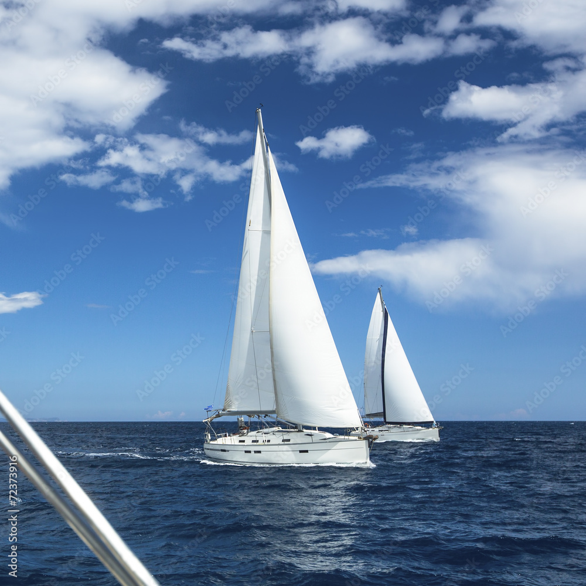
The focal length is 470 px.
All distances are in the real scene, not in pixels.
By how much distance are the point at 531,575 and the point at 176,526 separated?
11.1 meters

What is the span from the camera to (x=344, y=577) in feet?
38.0

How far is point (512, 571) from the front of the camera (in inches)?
472

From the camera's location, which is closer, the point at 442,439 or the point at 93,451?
the point at 93,451

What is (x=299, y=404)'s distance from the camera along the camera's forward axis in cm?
3030

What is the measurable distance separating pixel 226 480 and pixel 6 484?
12.5 metres

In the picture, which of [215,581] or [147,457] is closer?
[215,581]

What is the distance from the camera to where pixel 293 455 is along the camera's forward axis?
2889 centimetres

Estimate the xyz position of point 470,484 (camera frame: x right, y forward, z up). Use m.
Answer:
(9.53, 25.11, -10.29)

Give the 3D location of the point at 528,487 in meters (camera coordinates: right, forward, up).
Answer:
(12.16, 24.06, -10.04)

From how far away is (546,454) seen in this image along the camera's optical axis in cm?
4350

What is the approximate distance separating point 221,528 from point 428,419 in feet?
143

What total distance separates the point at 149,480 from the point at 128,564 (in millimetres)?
27405

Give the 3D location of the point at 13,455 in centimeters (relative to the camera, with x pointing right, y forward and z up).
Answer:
(-138, 231, -80)

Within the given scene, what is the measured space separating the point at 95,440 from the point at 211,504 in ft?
178

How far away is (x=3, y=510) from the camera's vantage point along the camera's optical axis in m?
19.0

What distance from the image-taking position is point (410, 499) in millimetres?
21141

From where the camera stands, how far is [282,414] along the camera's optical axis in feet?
103

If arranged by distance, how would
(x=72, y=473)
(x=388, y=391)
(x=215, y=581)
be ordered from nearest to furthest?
(x=215, y=581) < (x=72, y=473) < (x=388, y=391)

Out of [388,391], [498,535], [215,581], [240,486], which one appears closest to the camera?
[215,581]

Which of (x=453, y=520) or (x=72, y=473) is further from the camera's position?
(x=72, y=473)

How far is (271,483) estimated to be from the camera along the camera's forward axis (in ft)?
80.2

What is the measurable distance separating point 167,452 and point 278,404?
18.8 m
